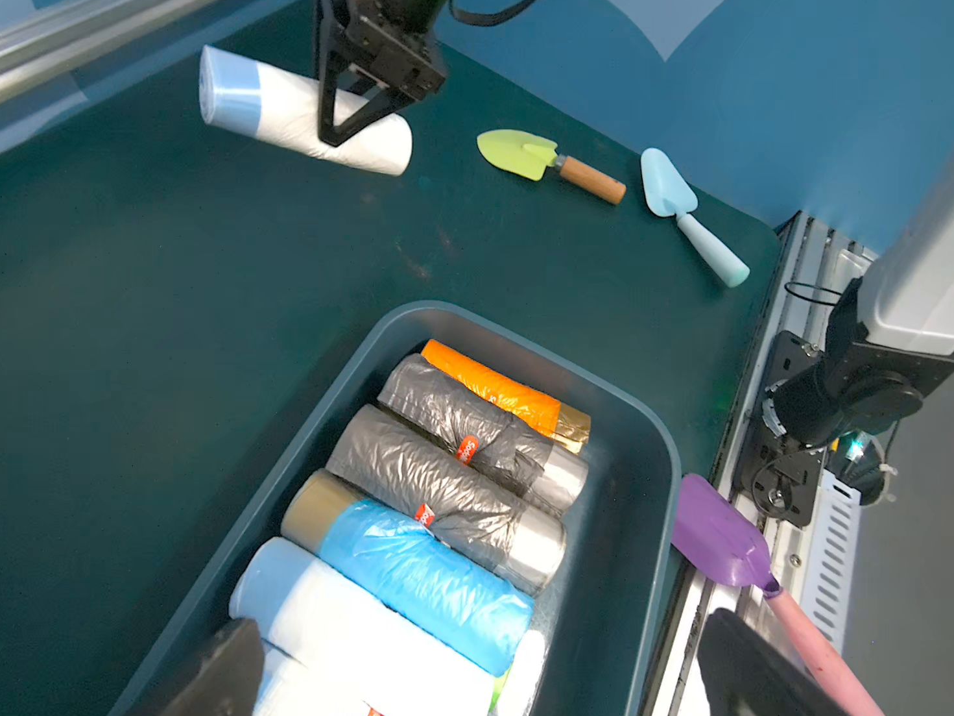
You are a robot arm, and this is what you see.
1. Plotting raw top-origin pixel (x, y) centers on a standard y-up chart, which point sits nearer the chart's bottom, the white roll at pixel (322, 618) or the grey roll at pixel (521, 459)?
the grey roll
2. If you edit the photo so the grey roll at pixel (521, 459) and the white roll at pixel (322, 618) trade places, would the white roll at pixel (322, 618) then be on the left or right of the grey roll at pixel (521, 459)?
right
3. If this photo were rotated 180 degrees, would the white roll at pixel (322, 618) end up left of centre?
no
